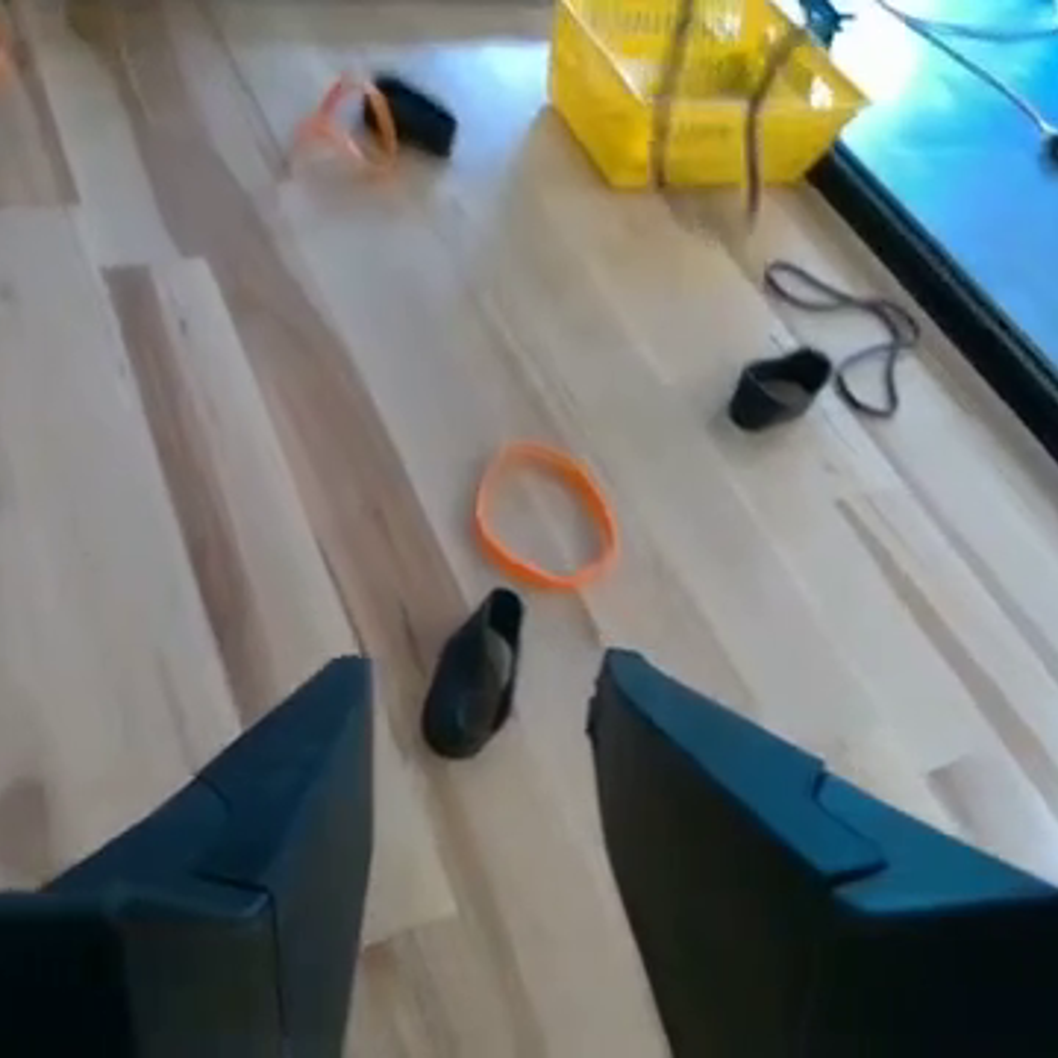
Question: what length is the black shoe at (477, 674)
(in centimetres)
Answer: 5.7 cm

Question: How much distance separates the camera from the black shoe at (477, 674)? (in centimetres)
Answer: 30.0 cm

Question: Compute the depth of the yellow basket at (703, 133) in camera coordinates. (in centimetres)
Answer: 48.1 cm

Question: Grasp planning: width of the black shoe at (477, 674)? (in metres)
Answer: 0.025 m

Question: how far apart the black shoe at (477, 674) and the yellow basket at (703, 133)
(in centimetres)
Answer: 33.1 cm

